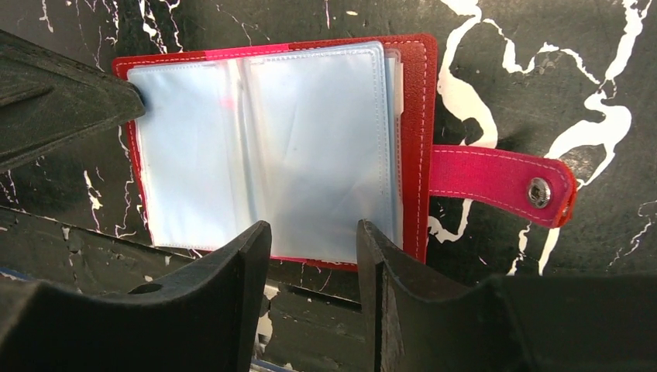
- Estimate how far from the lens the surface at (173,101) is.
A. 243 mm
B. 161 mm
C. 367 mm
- B
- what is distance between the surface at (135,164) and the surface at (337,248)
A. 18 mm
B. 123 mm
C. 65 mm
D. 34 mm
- B
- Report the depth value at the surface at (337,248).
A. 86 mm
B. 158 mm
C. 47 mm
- B
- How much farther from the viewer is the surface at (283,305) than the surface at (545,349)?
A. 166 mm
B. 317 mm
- A
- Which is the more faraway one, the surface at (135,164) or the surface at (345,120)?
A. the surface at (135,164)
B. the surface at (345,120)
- A
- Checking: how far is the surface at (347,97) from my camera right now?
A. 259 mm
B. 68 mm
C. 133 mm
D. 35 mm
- C
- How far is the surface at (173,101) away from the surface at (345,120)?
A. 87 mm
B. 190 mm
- A
